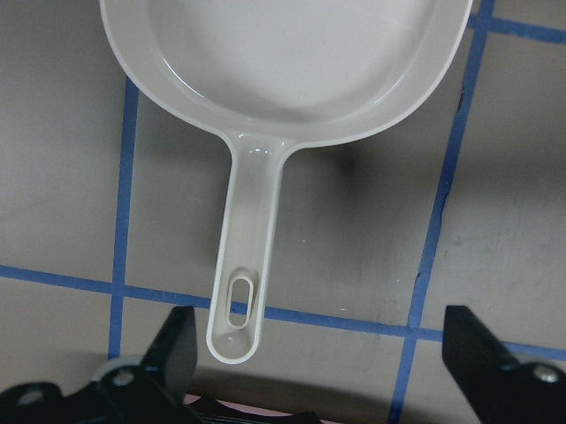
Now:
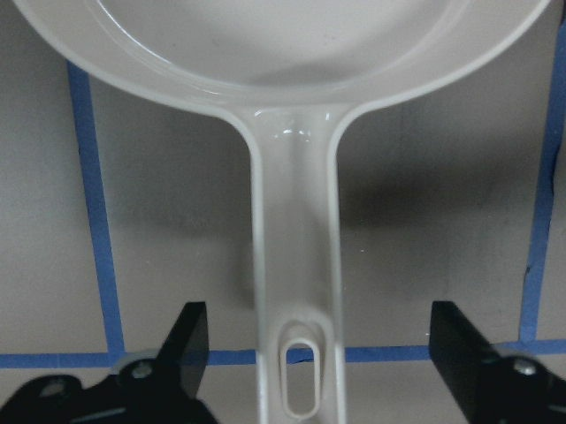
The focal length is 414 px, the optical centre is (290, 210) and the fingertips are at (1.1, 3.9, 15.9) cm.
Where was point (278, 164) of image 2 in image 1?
[247, 170]
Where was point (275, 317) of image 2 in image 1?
[230, 263]
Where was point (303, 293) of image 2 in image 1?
[252, 251]
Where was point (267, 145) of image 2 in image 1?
[243, 156]
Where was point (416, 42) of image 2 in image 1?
[358, 108]
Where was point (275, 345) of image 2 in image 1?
[227, 279]
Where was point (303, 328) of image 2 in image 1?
[247, 272]
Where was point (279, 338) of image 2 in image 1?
[230, 275]
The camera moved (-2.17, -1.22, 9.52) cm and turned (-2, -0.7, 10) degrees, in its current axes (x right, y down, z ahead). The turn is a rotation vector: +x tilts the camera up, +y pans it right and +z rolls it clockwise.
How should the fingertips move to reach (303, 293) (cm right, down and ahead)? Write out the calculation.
In image 1: (252, 251)
Lens distortion: small
With the camera's turn undone = (252, 251) rotated by (2, 0.7, -10) degrees = (264, 242)
Disparity in y = 242 − 293 = -51 px
Pixels from centre = 242 − 210 = 32 px
Depth = (focal length × move down − pixels from centre × move ahead) ÷ disparity = (414 × (-1.22) − 32 × 9.52) ÷ (-51) = (-505.08 − 304.64) ÷ (-51) = -809.72 ÷ (-51) = 15.9 cm
Right of the camera = (x − centre x) × depth ÷ focal length = (303 − 290) × 15.9 ÷ 414 = 0.5 cm
Down from the camera = (y − centre y) × depth ÷ focal length = (293 − 210) × 15.9 ÷ 414 = 3.2 cm
Offset = (right, down, depth) − fingertips = (0.5, 3.2, 15.9) − (1.1, 3.9, 15.9) = (-0.6, -0.7, 0.0) cm
Would closing now pinch that exact spot? yes
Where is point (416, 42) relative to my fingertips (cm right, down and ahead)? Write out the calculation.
In image 1: (358, 108)
Lens distortion: small
With the camera's turn undone = (358, 108) rotated by (2, 0.7, -10) degrees = (344, 82)
Disparity in x = 344 − 416 = -72 px
Pixels from centre = 344 − 290 = 54 px
Depth = (focal length × move right − pixels from centre × move ahead) ÷ disparity = (414 × (-2.17) − 54 × 9.52) ÷ (-72) = (-898.38 − 514.08) ÷ (-72) = -1412.46 ÷ (-72) = 19.6 cm
Right of the camera = (x − centre x) × depth ÷ focal length = (416 − 290) × 19.6 ÷ 414 = 6.0 cm
Down from the camera = (y − centre y) × depth ÷ focal length = (42 − 210) × 19.6 ÷ 414 = -8.0 cm
Offset = (right, down, depth) − fingertips = (6.0, -8.0, 19.6) − (1.1, 3.9, 15.9) = (4.9, -11.9, 3.7) cm
Would closing now pinch that exact spot? no
